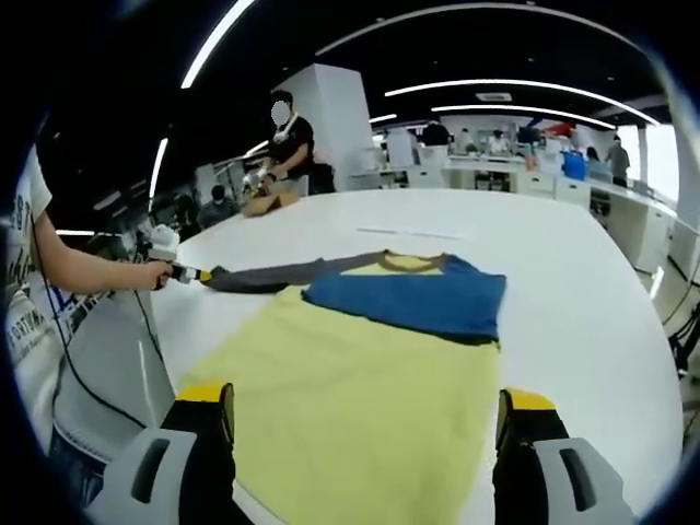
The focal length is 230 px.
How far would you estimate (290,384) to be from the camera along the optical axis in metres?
0.218

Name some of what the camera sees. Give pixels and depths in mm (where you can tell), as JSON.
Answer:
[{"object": "white table", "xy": [569, 273]}, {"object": "garment", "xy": [361, 377], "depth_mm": 209}]

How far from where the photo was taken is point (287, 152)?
1455 mm

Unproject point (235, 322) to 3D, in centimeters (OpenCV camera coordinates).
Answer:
(-20.7, 6.8, 34.0)

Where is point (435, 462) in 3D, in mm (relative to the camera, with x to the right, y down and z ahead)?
(55, 133, 125)

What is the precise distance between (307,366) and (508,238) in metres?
0.470

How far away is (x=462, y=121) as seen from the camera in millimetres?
4431

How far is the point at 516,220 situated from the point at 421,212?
0.964ft

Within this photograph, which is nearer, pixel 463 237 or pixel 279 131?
pixel 463 237

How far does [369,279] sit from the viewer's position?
0.360m

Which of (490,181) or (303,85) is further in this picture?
(490,181)

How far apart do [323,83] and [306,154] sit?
6.584 feet

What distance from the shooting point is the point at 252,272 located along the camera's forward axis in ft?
1.653

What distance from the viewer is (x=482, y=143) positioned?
429.4cm

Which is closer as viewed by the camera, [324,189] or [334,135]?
[324,189]

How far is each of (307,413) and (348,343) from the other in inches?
3.57

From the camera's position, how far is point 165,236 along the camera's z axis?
353 mm

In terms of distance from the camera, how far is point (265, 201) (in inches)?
49.93
